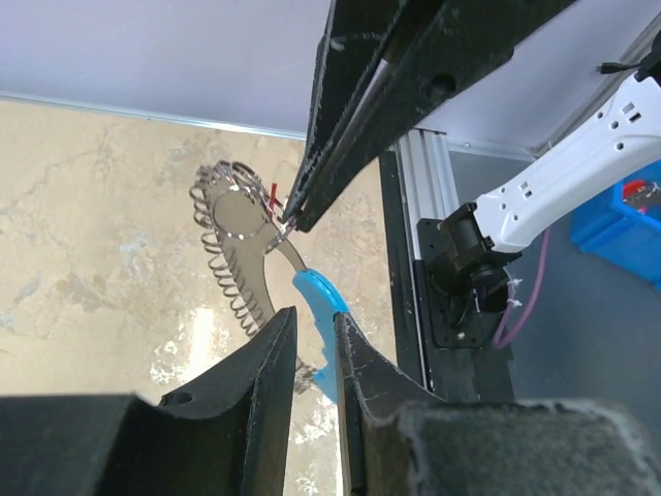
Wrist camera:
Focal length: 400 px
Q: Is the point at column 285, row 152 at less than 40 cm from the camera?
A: no
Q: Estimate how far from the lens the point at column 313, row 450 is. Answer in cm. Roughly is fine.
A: 44 cm
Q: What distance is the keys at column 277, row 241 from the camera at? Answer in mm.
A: 168 mm
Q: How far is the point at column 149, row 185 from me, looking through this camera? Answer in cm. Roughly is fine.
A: 56 cm
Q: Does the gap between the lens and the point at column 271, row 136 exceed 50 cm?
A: yes
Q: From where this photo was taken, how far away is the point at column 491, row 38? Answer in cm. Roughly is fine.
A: 10 cm
